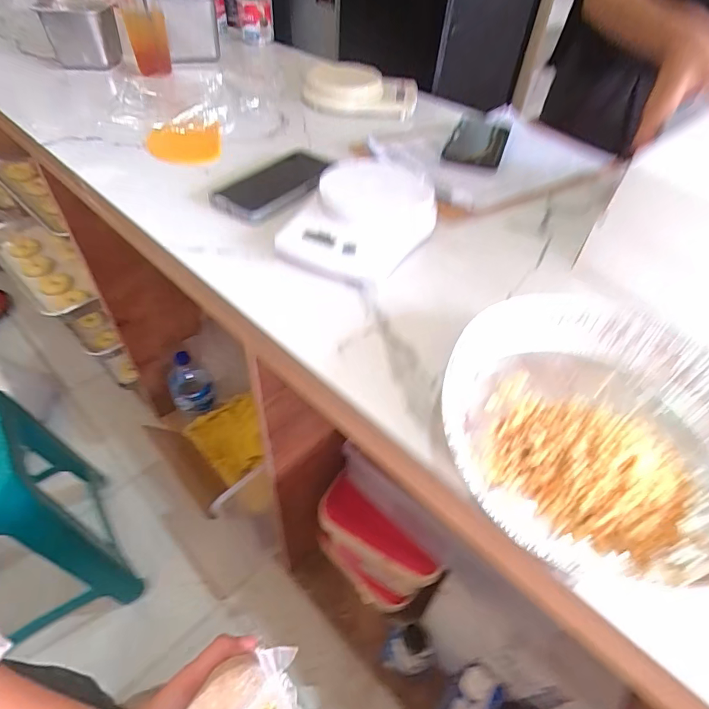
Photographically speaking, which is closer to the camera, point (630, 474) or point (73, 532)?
point (630, 474)

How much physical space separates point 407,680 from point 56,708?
0.687 meters

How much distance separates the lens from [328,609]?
0.893m

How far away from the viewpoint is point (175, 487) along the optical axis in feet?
3.635

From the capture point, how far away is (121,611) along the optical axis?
93.3cm

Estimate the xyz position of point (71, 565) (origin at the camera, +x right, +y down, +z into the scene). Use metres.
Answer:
(-0.493, 0.367, 0.773)

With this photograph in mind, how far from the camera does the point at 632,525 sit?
279mm

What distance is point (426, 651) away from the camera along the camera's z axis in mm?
752

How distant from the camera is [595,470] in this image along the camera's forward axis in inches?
11.58

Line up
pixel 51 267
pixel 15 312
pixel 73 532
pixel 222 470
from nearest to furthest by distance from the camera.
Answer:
pixel 73 532
pixel 222 470
pixel 51 267
pixel 15 312

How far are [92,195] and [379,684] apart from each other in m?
0.967

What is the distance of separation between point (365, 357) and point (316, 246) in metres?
0.144

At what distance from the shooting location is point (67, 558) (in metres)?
0.758

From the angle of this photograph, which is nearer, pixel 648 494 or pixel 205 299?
pixel 648 494

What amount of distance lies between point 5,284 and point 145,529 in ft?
3.907

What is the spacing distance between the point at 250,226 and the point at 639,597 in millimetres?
466

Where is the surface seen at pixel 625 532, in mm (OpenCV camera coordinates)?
(170, 111, 277)

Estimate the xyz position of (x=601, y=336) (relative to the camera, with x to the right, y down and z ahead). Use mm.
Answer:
(212, -15, 380)

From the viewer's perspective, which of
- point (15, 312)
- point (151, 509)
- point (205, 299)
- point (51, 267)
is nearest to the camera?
point (205, 299)

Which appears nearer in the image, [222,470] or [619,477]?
[619,477]

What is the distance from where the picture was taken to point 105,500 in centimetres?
109.3

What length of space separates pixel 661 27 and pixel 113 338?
108.2 centimetres

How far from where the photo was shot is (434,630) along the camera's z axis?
764 mm
